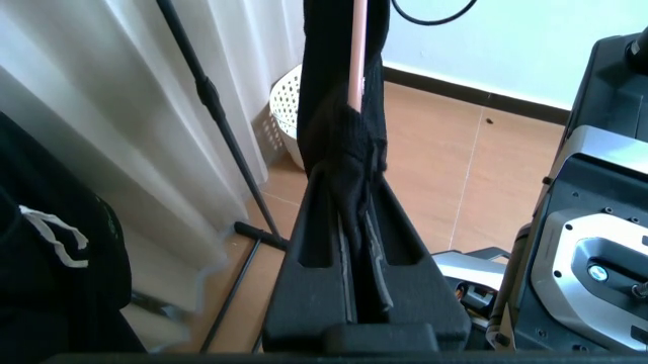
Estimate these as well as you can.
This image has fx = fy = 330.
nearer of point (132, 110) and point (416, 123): point (132, 110)
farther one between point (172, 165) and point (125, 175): point (172, 165)
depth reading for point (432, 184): 4.5 feet
